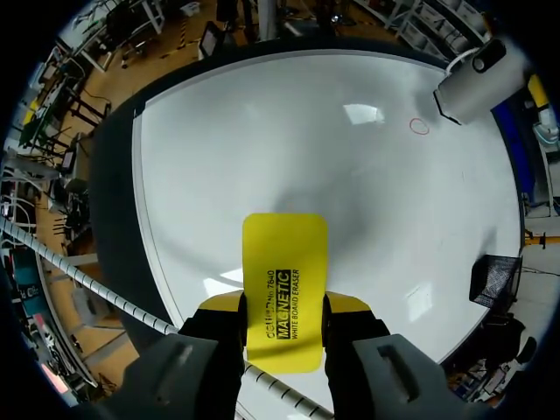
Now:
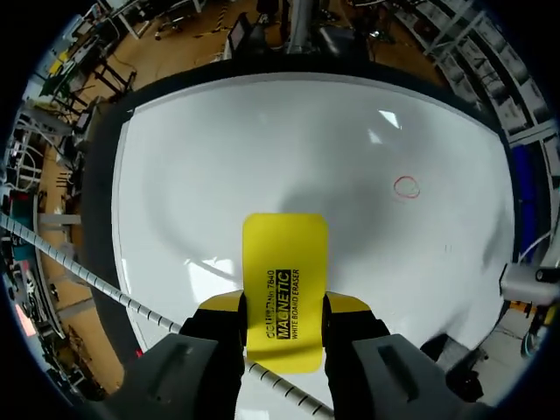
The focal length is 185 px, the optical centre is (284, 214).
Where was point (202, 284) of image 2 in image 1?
hidden
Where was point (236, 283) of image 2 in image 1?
hidden
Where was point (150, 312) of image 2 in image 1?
hidden
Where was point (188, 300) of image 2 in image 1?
hidden
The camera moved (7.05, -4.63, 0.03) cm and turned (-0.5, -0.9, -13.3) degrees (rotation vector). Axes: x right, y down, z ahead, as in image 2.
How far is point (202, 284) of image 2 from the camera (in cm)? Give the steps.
In image 1: hidden, so can't triangulate
Depth by eye ≈ 17.0 cm
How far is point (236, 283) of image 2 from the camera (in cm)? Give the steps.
In image 1: hidden, so can't triangulate
Depth by eye ≈ 17.1 cm
